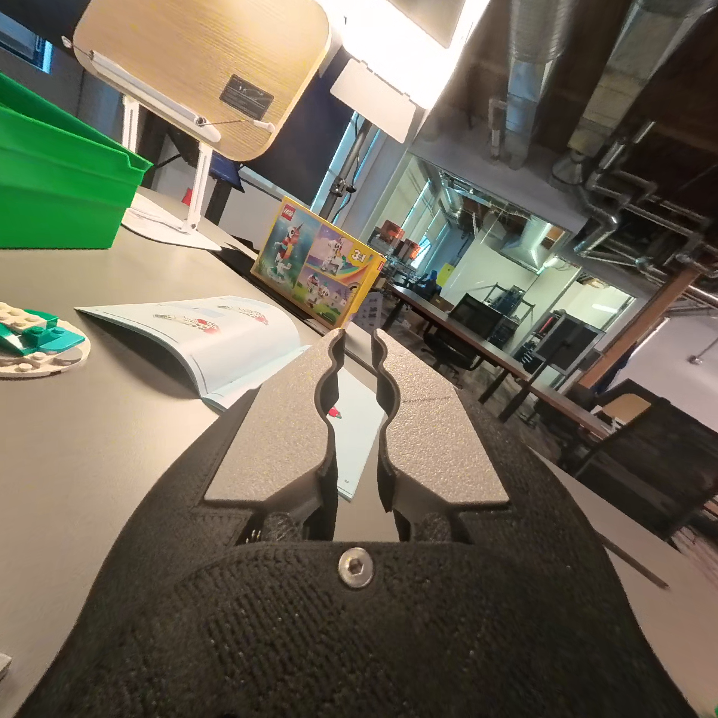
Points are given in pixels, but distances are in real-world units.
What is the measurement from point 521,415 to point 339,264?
4562mm

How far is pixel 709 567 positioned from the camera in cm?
296.3

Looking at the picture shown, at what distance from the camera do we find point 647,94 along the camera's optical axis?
2730 mm

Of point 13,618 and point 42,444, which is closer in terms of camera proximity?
point 13,618

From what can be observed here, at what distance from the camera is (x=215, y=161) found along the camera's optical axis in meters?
1.477

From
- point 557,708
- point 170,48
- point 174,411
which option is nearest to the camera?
point 557,708

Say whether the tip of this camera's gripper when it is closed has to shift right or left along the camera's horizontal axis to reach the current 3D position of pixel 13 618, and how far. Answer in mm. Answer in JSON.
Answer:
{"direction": "left", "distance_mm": 106}

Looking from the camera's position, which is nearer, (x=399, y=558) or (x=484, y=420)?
(x=399, y=558)

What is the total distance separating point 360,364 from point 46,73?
3021mm

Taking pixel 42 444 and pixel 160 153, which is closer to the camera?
pixel 42 444

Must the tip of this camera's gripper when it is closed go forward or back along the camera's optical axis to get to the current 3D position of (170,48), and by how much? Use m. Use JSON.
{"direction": "forward", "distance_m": 0.272}

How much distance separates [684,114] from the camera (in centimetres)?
273.5

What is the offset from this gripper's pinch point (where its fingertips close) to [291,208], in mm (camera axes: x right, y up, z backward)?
(-109, 231, -334)

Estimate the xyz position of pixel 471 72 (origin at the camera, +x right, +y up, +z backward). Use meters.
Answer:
(1.347, 3.442, -3.622)

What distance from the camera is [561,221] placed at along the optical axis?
4238 millimetres

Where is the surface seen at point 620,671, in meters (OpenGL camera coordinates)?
(0.035, -0.041, -0.040)

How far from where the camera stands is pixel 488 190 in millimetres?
4560

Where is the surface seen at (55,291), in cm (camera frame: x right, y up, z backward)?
(-23.1, 5.2, -22.9)

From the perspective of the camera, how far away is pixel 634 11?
1864mm

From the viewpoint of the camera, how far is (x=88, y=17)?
0.435m

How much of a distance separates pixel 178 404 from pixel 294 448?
159 mm

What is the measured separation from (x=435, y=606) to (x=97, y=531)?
0.468 feet

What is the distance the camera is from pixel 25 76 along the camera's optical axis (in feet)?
5.997

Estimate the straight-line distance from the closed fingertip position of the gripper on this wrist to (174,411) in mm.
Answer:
132

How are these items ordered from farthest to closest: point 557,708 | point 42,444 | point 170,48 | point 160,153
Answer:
point 160,153 > point 170,48 > point 42,444 > point 557,708

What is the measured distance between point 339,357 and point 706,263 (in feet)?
18.868

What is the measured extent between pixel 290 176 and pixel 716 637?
2.404m
